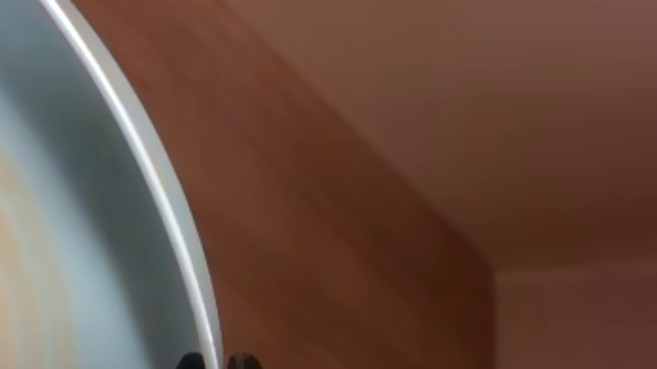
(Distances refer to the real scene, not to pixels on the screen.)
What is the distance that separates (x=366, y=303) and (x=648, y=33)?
0.343 metres

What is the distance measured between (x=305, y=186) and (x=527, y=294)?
0.444m

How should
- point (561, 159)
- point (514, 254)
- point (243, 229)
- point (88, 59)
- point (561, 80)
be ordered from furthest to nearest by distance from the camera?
point (514, 254) → point (561, 159) → point (561, 80) → point (243, 229) → point (88, 59)

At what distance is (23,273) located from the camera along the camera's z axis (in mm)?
111

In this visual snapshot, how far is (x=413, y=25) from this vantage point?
0.545 meters

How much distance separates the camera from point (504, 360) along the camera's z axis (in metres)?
0.875

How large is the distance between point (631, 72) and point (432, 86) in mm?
163

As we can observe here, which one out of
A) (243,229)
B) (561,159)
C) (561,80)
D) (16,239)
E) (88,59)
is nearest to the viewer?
(88,59)

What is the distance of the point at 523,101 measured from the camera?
620mm

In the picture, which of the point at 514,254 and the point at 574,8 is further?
the point at 514,254

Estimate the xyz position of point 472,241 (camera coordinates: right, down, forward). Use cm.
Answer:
(19.1, 7.7, 89.3)

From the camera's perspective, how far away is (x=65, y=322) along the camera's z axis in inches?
4.43

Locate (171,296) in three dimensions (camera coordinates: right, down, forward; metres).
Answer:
(-0.027, 0.019, 0.104)

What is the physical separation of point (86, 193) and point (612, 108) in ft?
1.973

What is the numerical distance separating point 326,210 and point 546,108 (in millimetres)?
230

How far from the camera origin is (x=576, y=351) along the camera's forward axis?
2.734 feet

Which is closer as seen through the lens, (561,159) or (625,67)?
(625,67)

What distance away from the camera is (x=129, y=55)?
0.438m

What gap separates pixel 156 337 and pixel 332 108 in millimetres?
573

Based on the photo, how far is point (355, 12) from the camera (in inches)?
21.15

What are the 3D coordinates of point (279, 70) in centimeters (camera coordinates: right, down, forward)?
(-5.0, -11.1, 60.0)

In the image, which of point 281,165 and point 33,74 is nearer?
point 33,74

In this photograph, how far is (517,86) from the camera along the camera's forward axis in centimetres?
60.1
